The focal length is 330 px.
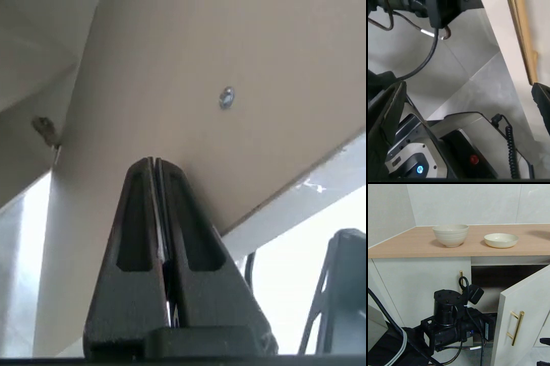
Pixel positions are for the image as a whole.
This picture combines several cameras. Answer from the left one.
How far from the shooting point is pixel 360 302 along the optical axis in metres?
0.389

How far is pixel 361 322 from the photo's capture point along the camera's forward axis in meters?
0.376

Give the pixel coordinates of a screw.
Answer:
[226,99]

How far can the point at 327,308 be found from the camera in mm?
377

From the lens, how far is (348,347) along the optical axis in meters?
0.356

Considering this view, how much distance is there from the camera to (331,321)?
367 mm
